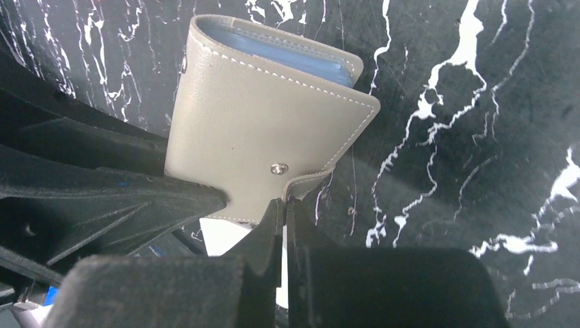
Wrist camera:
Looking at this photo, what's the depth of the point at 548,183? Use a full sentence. Looking through the camera, the point at 548,183 is about 129 millimeters away.
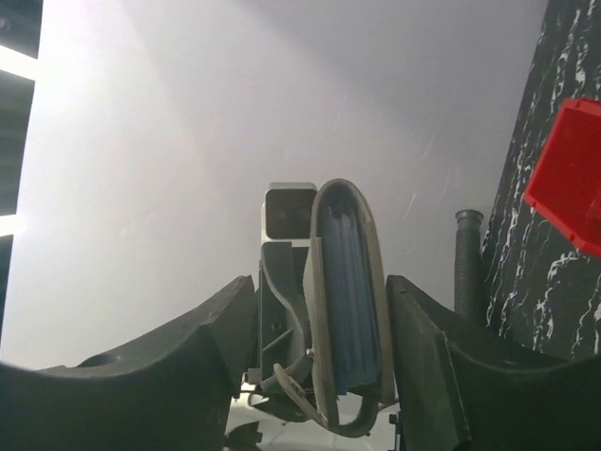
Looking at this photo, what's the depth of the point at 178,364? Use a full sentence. Looking through the camera, the point at 178,364 is about 75 millimeters away.
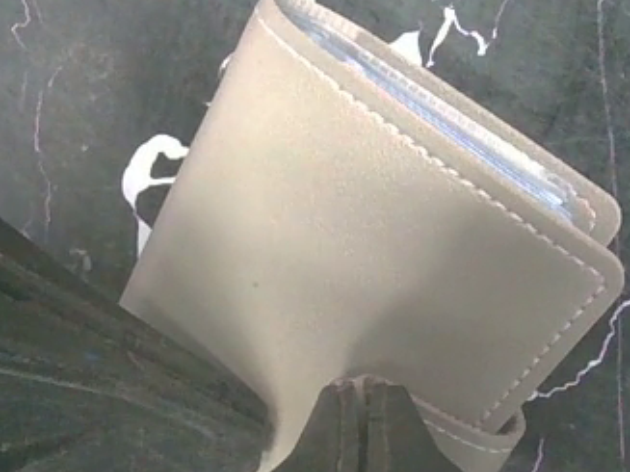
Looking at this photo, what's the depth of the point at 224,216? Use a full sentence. Looking through the camera, the point at 224,216 is about 156 millimeters away.
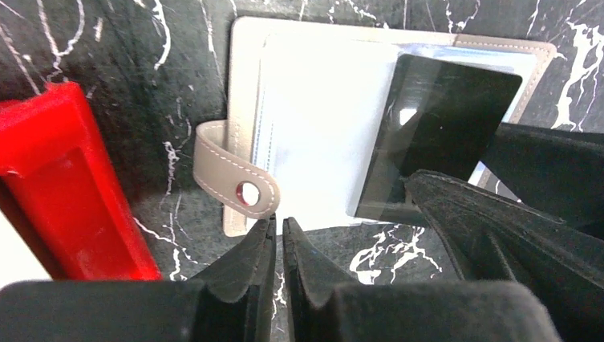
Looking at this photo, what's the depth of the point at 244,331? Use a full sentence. Looking through the camera, the point at 244,331 is about 51 millimeters away.
